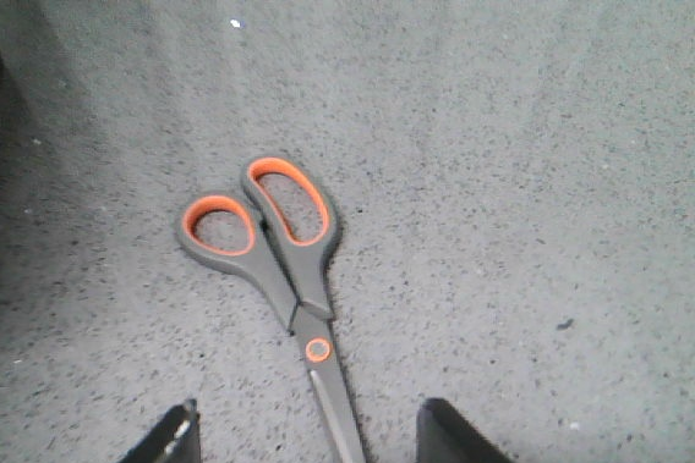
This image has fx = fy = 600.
16 inches forward along the gripper axis — would that still leave it short of the scissors seen at (283, 265)? True or false? -> false
So is the scissors seen at (283, 265) left of the fingers, or right of them? -> left
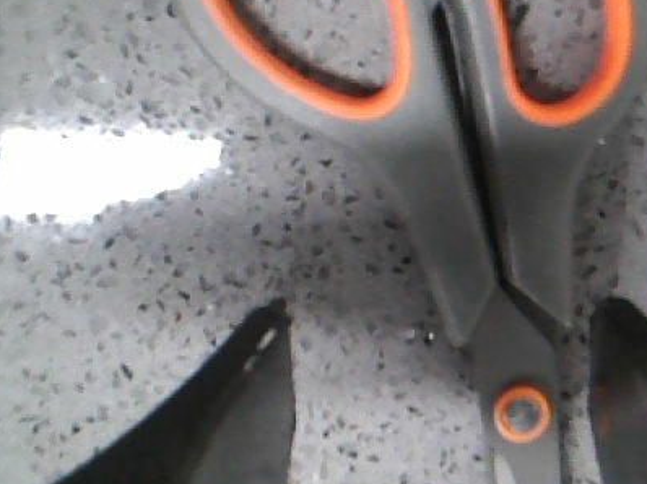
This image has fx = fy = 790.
0.6 inches forward along the gripper axis — would that still leave it short of the scissors seen at (478, 159)? True or false? -> true
